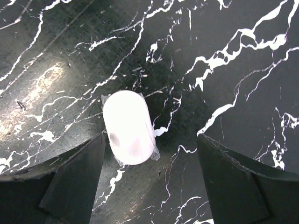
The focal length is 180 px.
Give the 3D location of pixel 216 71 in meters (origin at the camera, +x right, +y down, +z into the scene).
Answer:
(0.066, -0.043, 0.184)

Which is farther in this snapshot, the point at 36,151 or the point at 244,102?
the point at 244,102

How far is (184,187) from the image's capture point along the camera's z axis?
0.628 feet

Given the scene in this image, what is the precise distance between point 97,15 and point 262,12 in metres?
0.16

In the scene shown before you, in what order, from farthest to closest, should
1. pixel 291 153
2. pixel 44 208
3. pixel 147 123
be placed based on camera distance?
pixel 291 153 → pixel 147 123 → pixel 44 208

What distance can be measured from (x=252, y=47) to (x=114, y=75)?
0.14 metres

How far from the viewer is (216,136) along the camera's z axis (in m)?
0.19

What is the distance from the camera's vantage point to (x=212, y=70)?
18.4 centimetres

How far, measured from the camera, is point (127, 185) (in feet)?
0.60

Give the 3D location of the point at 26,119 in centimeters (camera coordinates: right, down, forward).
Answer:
(-11.5, 0.5, 16.7)

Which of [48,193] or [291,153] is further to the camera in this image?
[291,153]

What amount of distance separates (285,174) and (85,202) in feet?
0.33

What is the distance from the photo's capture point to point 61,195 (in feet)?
0.26

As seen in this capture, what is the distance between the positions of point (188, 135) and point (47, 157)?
0.14m

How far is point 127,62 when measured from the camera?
0.17 metres

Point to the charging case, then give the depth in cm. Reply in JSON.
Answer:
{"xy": [128, 127], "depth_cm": 15.6}

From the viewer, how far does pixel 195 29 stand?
17.8cm

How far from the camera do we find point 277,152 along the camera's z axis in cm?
20.1
